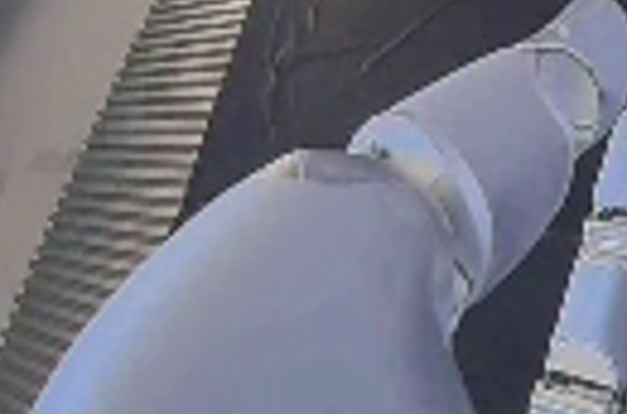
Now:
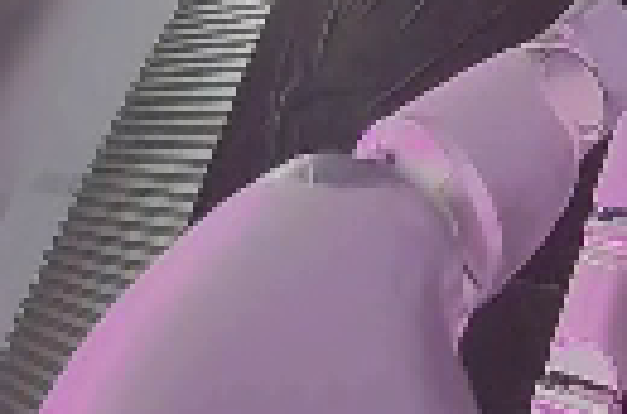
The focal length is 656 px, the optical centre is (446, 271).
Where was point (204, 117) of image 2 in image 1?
[198, 87]
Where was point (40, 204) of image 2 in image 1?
[37, 182]
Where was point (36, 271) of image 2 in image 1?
[35, 249]
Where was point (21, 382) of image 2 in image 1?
[23, 359]
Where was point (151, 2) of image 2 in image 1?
out of view
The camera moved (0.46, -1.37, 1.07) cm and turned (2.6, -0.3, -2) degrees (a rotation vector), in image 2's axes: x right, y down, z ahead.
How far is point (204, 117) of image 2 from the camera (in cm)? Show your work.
Same point in image 1: (198, 87)
Lens distortion: too large to triangulate
Depth by eye ≈ 128.3 cm
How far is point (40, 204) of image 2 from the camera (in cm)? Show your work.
Same point in image 1: (37, 182)
Lens distortion: too large to triangulate
Depth by eye ≈ 140.0 cm
